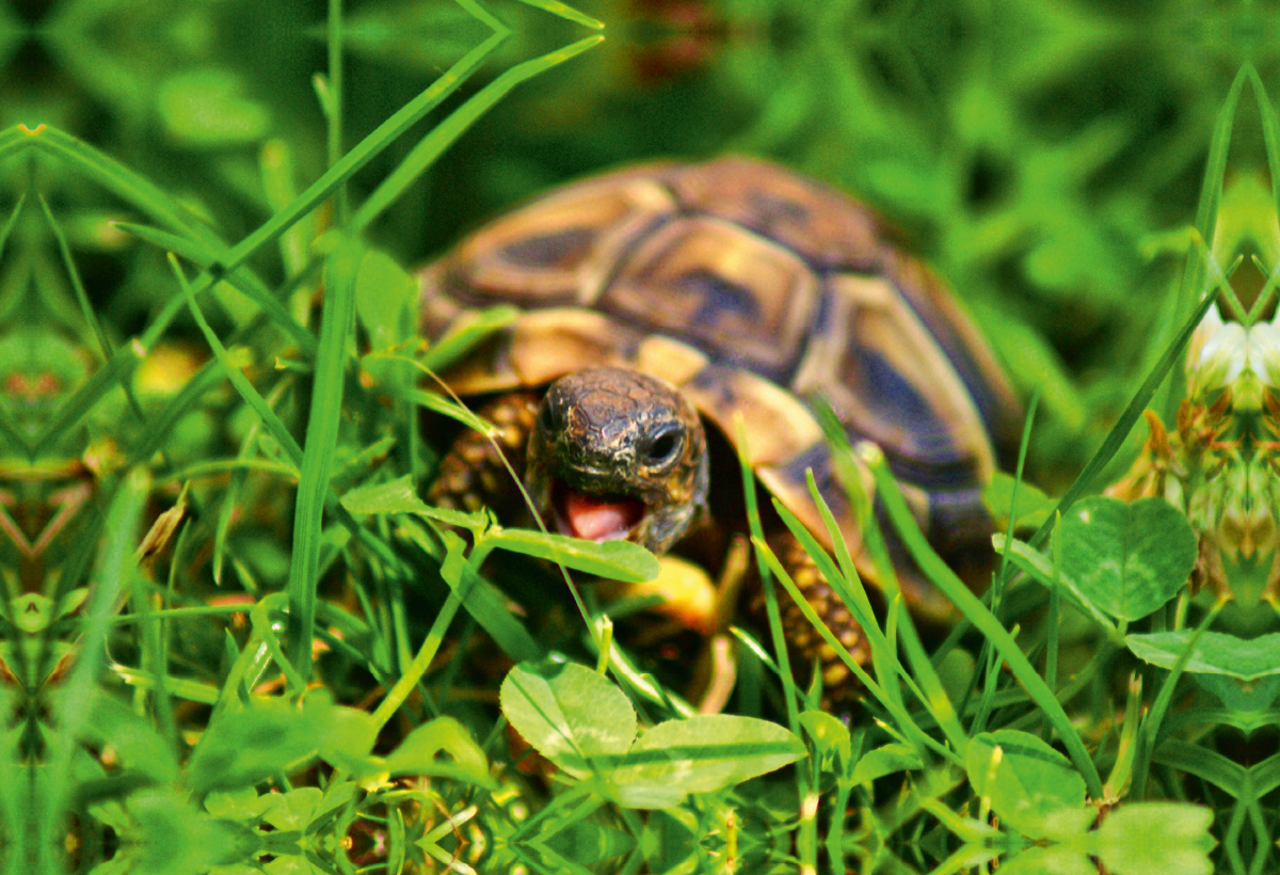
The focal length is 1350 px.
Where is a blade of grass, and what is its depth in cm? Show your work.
Location: (319, 445)
Endpoints: (303, 679), (346, 241)
Size in the image = √((346 - 303)² + (679 - 241)²) = 440 px
Physical size ≈ 5.3 cm
Depth = focal length · physical size / size in the image = 1350 · 5.3 / 440 = 16.3 cm
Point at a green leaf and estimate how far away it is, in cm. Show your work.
Location: (699, 758)
Endpoints: (609, 778), (799, 740)
Size in the image = √((799 - 609)² + (778 - 740)²) = 194 px
Physical size ≈ 2.2 cm
Depth = focal length · physical size / size in the image = 1350 · 2.2 / 194 = 15.3 cm
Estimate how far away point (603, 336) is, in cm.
22.7
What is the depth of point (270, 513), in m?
0.22
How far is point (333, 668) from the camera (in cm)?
18.6
